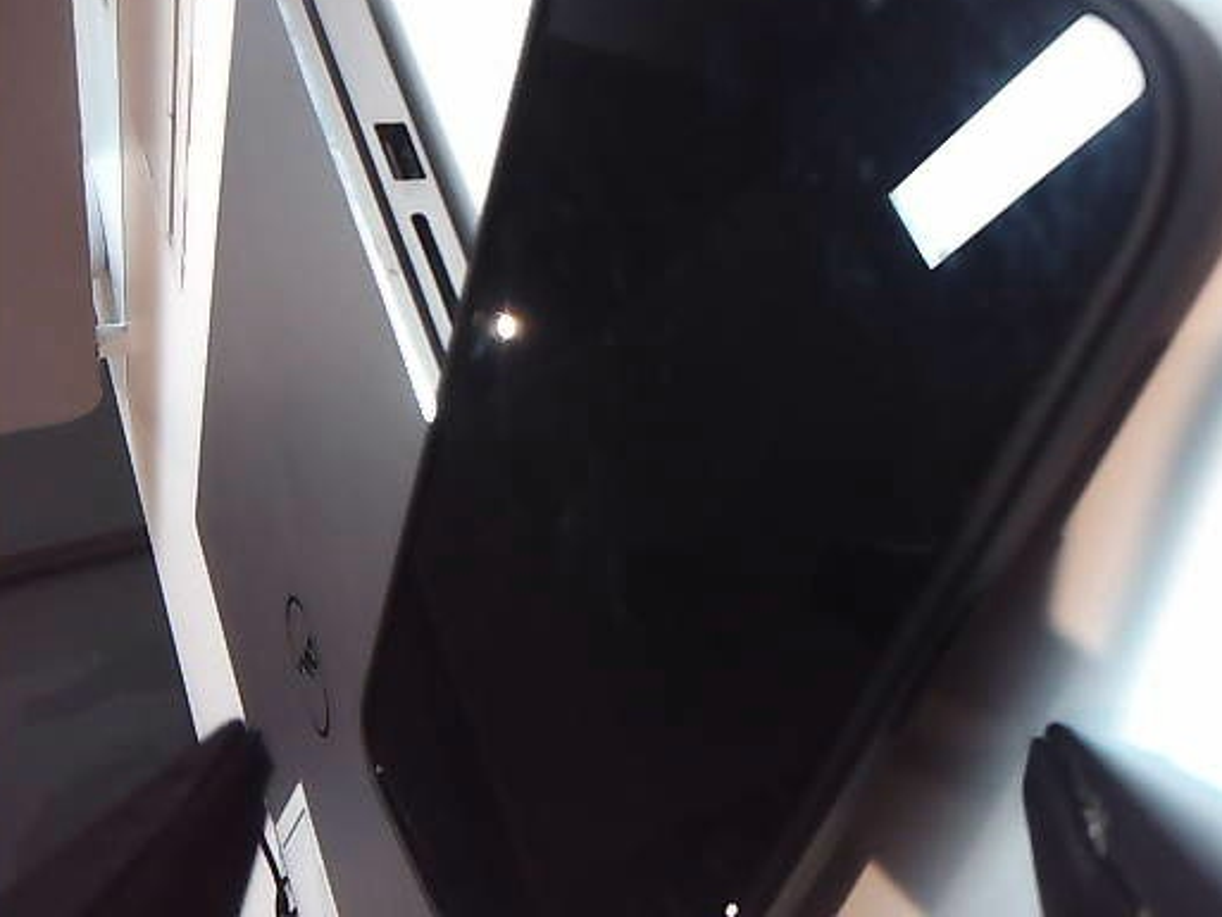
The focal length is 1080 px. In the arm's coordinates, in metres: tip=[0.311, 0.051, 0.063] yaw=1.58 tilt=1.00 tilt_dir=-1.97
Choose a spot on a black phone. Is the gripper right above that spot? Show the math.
Black phone: pixel (870, 179)
Spot straight below the gripper: (784, 715)
Offset right in the picture: about 0.006 m
Offset up in the picture: about 0.051 m
Picture right, in the arm's axes = (cos(yaw), sin(yaw)) = (cos(1.58), sin(1.58)) = (-0.009, 1.000)
Picture up, in the arm's axes = (-sin(yaw), cos(yaw)) = (-1.000, -0.009)
Move = offset right * picture right + offset up * picture up = 0.006 * (-0.009, 1.000) + 0.051 * (-1.000, -0.009) = (-0.051, 0.006) m
Goal = tip + move = (0.311, 0.051) + (-0.051, 0.006) = (0.260, 0.057) m
Distance to move = sqrt((-0.051)^2 + 0.006^2) = 0.051 m
Lined up (within 0.02 m)? 0.051 >= 0.02, so no
